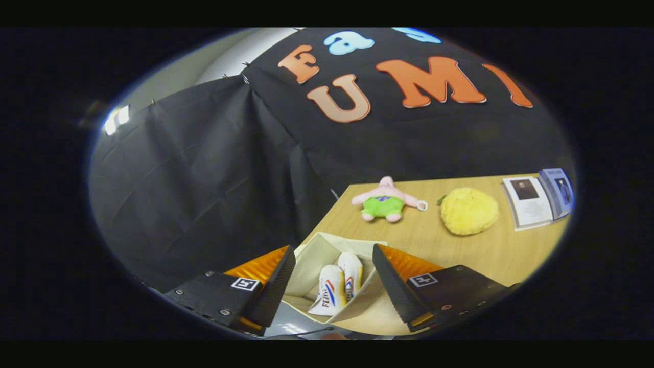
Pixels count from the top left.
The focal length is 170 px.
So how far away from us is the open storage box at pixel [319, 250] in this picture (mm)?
444 mm

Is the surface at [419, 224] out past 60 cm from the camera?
no

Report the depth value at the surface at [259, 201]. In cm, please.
97.0 cm

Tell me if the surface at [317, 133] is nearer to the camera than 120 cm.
yes

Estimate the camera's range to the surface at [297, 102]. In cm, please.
80.1 cm

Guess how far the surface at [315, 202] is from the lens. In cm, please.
124.4 cm

